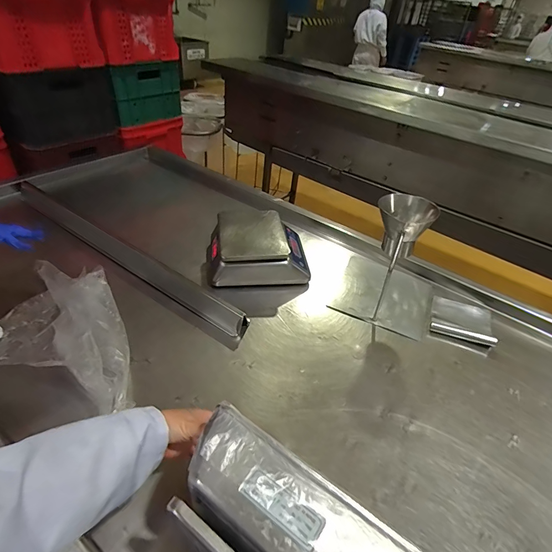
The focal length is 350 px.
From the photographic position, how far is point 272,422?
2.234ft

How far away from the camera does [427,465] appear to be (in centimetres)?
63.7

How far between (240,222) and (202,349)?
41.8 centimetres

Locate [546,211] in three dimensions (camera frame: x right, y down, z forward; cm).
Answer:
(104.6, -24.8, 134.1)

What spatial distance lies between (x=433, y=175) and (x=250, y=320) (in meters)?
1.207

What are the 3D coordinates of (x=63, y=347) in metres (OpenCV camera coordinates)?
(-0.431, 0.145, 0.703)

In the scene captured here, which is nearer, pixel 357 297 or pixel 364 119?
pixel 357 297

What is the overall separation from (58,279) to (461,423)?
0.965 m

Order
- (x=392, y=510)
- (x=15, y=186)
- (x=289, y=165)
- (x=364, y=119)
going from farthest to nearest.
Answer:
(x=289, y=165)
(x=364, y=119)
(x=15, y=186)
(x=392, y=510)

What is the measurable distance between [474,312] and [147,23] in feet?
5.396

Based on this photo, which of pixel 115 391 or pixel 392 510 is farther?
pixel 115 391

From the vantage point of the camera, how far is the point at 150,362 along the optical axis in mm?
751

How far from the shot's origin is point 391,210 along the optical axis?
85.1 cm

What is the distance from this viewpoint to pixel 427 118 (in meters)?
1.422

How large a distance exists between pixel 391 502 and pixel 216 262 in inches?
26.21

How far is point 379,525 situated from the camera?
1.112ft

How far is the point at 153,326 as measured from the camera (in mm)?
823

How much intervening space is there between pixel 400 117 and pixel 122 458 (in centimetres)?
148.7

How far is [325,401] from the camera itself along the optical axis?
0.730 metres

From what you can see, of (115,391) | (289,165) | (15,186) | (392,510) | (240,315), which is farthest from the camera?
(289,165)

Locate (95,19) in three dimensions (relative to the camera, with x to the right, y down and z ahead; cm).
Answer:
(-64.4, -91.5, 123.6)

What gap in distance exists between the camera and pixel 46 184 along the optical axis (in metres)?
1.239
